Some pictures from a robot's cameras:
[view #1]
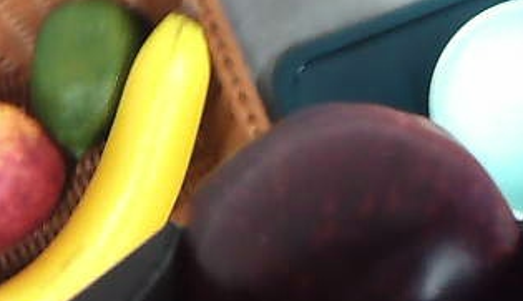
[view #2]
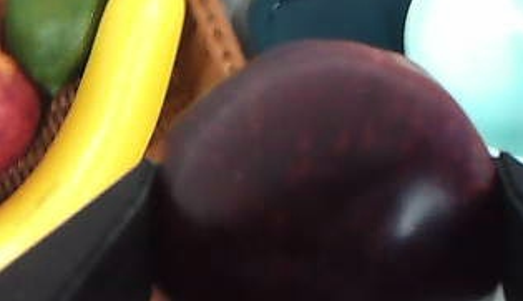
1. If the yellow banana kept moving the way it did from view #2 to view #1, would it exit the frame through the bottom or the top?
the bottom
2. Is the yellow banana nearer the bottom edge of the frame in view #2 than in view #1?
no
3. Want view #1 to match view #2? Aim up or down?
down
